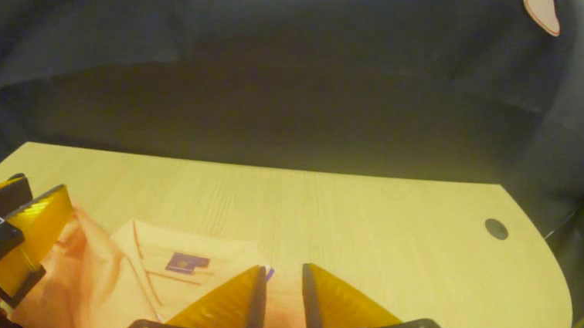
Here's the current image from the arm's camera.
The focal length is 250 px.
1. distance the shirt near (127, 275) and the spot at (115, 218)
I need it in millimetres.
103 millimetres
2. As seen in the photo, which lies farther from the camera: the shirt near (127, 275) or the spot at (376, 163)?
the spot at (376, 163)
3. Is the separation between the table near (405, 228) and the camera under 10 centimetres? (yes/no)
no
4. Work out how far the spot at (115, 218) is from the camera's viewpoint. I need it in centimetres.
23.8 centimetres
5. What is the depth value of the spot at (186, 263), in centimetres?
20.4 centimetres
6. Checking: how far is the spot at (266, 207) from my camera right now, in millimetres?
298 millimetres
